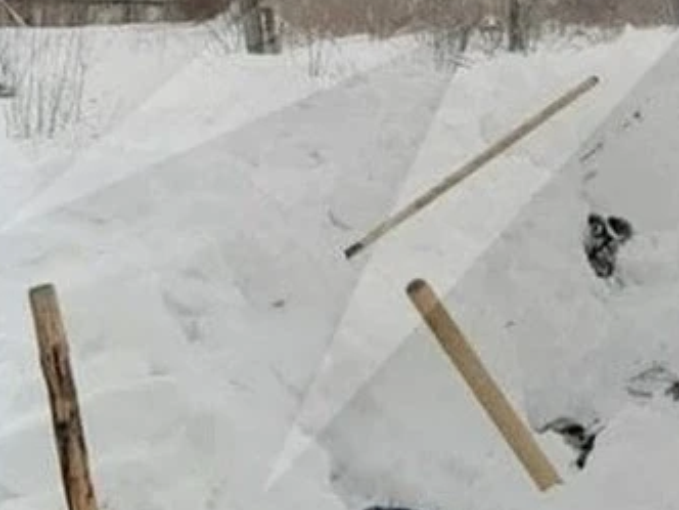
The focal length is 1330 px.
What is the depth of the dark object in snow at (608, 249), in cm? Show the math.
Endpoints: (608, 214), (608, 279)
True size: about 38.0 cm
Apparent size = 279 - 214 = 65 px
Distance from the camera = focal length * true size / apparent size = 1330 * 38.0 / 65 = 777.5 cm
